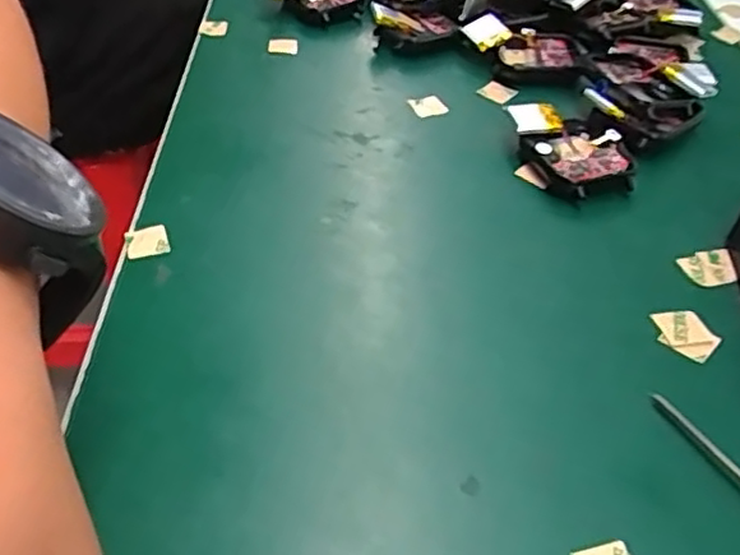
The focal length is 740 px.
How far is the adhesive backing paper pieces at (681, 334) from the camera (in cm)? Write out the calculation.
Opposite edges: (650, 315), (713, 354)
Actual size ≈ 2.5 cm
Apparent size = √((713 − 650)² + (354 − 315)²) = 74 px
Distance from the camera = focal length × actual size / apparent size = 740 × 2.5 / 74 = 25.0 cm
